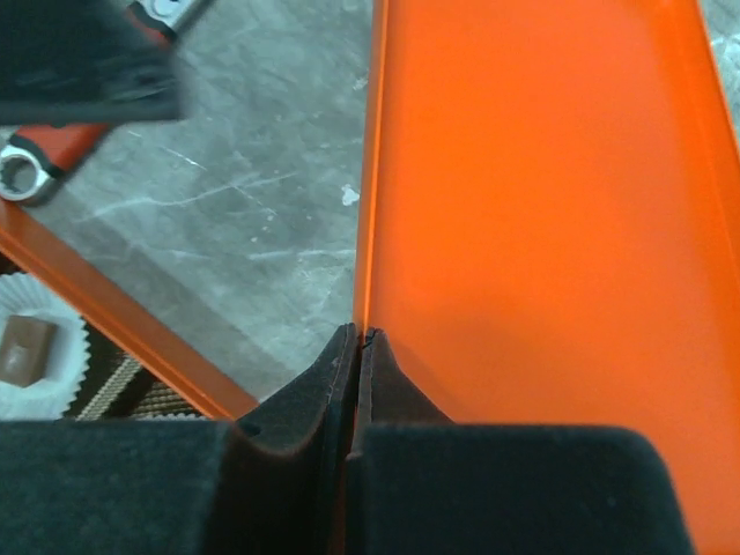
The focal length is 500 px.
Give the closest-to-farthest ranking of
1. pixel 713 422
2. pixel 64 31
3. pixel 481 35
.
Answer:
pixel 64 31 < pixel 713 422 < pixel 481 35

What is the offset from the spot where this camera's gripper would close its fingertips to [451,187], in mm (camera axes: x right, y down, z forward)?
(33, -52, 39)

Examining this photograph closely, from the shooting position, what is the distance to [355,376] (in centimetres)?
10.5

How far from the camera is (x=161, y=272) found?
296 millimetres

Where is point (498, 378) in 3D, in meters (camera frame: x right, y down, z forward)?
(0.045, 0.035, 0.173)

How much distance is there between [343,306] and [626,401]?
163 mm

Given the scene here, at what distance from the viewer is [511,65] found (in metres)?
0.21

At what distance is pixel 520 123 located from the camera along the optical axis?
0.673 ft

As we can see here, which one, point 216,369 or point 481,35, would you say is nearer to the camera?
point 481,35

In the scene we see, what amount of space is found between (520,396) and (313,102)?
21.3cm

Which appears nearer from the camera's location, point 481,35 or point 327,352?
point 327,352

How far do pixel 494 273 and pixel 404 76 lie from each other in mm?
85

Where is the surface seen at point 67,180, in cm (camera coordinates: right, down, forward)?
(-17.8, -5.7, 29.6)

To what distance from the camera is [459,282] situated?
179mm

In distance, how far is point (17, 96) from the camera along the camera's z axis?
8.9cm

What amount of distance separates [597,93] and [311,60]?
167 millimetres

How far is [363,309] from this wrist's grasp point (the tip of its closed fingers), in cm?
1.4

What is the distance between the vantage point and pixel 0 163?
11.20 inches

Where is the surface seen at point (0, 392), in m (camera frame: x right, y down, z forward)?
(-0.200, 0.062, 0.274)

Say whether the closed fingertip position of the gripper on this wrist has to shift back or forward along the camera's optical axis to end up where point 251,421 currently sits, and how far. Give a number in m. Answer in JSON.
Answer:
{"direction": "back", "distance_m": 0.069}

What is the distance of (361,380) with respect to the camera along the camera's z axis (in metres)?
0.10

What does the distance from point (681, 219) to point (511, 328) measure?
101mm

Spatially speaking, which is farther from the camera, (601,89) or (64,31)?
(601,89)

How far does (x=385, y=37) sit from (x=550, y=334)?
133mm

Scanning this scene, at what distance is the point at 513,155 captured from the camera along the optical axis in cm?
20.0

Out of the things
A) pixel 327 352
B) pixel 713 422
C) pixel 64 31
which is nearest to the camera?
pixel 64 31

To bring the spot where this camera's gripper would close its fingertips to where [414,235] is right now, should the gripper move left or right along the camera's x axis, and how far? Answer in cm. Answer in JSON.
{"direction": "right", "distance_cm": 1.9}
